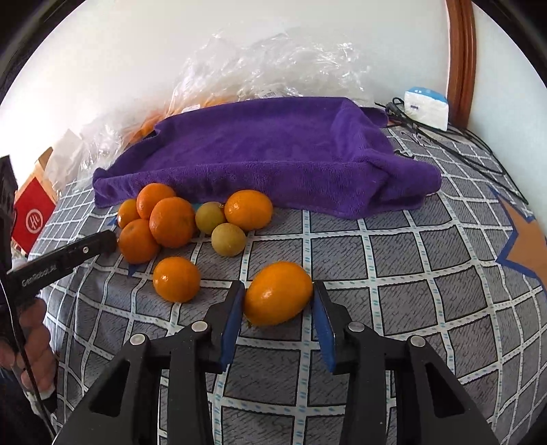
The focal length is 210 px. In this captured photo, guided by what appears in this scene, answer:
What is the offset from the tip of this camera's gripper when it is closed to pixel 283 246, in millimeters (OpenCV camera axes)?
(3, -27, 19)

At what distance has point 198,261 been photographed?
15.0 cm

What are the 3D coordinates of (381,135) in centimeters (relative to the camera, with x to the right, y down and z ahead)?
(11.7, -11.1, 20.0)

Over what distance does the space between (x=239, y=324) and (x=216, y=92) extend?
45.2 cm

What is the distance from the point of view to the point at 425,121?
273 millimetres

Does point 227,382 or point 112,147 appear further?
point 112,147

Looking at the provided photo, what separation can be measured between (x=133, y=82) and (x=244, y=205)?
59.0 cm

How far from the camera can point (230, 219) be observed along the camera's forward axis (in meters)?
0.150

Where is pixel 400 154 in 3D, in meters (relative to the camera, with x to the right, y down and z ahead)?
(0.141, -0.090, 0.201)

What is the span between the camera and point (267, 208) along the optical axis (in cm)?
15.1

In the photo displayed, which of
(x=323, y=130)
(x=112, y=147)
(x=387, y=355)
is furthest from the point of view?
(x=112, y=147)

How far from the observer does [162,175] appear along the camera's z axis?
0.179 metres

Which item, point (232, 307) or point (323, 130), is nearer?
point (232, 307)

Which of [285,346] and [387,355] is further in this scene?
[285,346]

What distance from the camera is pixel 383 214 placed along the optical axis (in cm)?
15.5

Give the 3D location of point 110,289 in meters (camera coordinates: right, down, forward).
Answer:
(-0.145, 0.049, 0.136)

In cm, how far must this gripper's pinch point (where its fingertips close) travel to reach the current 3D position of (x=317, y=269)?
2.8

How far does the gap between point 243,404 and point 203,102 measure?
469 millimetres

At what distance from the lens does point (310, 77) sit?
0.325 meters

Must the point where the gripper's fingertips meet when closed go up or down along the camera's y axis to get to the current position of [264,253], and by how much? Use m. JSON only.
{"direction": "up", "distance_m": 0.022}

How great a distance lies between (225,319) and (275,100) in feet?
1.052

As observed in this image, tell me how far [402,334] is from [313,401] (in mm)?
62

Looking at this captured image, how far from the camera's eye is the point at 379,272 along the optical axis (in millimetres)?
124

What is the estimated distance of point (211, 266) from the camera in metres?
0.146

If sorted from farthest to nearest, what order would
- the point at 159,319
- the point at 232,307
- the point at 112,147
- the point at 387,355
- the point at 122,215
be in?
the point at 112,147 > the point at 122,215 > the point at 159,319 > the point at 232,307 > the point at 387,355

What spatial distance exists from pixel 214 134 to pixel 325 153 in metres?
0.182

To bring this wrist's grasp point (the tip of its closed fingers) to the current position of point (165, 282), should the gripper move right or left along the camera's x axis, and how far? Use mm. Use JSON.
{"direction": "left", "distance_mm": 71}
